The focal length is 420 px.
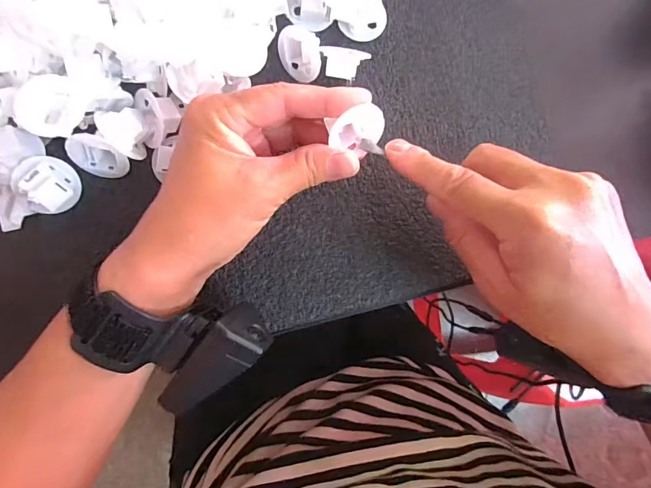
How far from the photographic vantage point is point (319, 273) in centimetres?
27.4

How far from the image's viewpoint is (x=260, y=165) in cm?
21.2

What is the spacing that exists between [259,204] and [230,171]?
21 millimetres

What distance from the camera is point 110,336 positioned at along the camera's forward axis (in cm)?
19.9

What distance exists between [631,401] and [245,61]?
0.275 metres

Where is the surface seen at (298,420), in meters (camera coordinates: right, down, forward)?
(-0.022, 0.143, 0.342)

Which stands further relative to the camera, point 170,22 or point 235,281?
point 235,281

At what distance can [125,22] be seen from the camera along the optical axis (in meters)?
0.226

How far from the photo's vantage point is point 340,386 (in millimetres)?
372

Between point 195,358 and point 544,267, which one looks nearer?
point 544,267

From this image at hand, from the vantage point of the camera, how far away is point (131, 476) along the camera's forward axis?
96.2 cm

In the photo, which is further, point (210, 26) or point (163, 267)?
point (210, 26)

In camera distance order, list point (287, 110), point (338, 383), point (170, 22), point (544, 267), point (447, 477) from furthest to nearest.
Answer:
point (338, 383) → point (447, 477) → point (170, 22) → point (287, 110) → point (544, 267)

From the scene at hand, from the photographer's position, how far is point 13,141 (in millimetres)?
230

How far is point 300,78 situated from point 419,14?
0.097 m

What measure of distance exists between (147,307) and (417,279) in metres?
0.165

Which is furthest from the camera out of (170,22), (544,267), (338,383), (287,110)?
(338,383)

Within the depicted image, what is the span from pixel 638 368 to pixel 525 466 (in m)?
0.119

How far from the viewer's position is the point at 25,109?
21.7 centimetres

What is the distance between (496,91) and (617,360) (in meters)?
0.189

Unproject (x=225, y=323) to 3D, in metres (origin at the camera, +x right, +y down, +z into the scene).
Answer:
(-0.053, 0.042, 0.223)

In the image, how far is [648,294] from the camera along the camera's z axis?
20.5 centimetres

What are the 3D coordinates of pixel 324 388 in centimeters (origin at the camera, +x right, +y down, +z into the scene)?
(-0.1, 12.8, 37.2)
